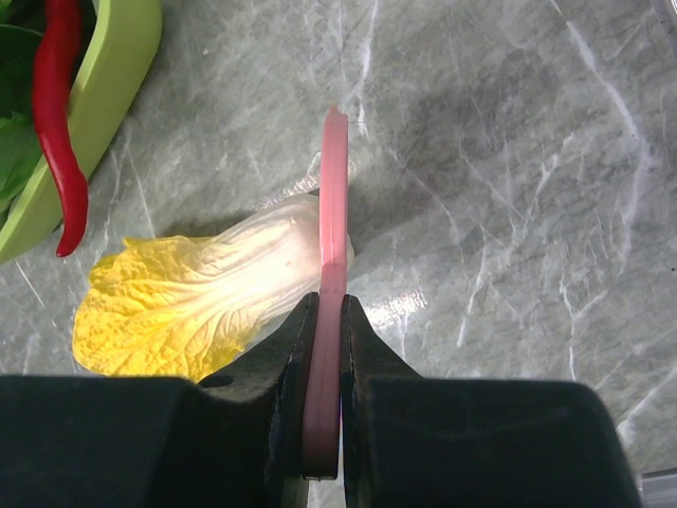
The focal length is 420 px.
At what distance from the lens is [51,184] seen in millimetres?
324

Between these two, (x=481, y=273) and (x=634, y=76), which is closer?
(x=634, y=76)

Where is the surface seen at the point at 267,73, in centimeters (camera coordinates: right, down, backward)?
(-6.0, -13.5, -31.3)

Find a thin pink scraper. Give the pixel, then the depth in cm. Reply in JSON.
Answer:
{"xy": [333, 202], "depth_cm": 15.7}

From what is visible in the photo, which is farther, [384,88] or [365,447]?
[384,88]

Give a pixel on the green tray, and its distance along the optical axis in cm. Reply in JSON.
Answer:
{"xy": [107, 95], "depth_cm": 30.2}

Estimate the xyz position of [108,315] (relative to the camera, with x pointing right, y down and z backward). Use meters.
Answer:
(-0.168, 0.045, -0.291)

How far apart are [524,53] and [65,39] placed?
29.8 centimetres

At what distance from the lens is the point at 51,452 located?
1.18 inches

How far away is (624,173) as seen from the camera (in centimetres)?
25.9

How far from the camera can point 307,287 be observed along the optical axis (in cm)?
27.6

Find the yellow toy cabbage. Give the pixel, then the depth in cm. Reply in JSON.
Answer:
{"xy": [202, 287], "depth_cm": 28.4}

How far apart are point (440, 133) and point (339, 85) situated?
8.1 cm

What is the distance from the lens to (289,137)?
1.053ft

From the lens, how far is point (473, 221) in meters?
0.29

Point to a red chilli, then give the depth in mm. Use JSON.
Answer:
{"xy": [62, 127], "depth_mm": 263}

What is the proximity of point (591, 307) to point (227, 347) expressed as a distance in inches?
10.28

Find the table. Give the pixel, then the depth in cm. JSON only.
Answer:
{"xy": [508, 212], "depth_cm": 28.6}

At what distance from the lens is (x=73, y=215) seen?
0.27m

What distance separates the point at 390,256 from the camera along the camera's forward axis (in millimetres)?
321

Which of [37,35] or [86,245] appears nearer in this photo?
[37,35]

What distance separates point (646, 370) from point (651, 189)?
0.13m
